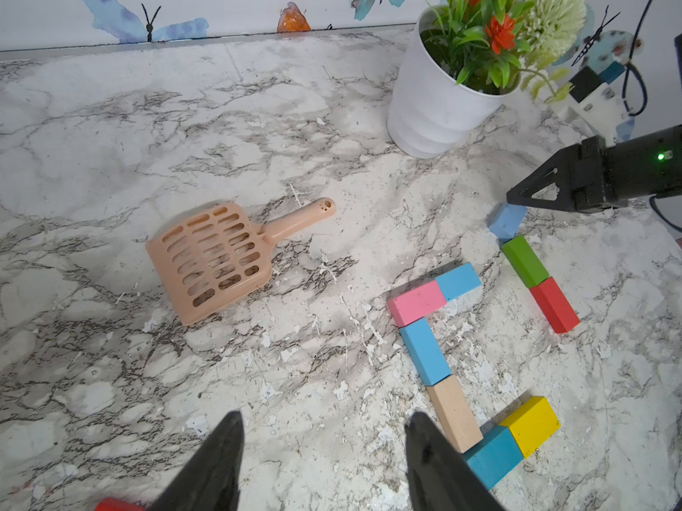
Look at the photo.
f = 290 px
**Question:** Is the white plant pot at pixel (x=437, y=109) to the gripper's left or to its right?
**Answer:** right

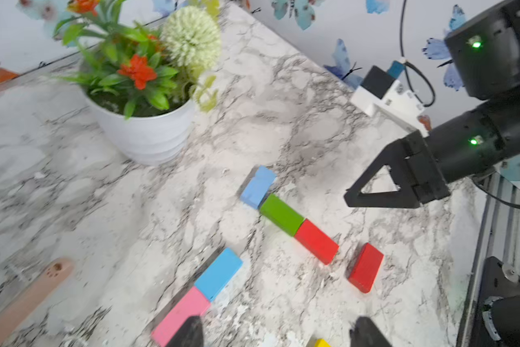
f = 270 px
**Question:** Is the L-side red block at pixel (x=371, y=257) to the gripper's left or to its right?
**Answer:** right

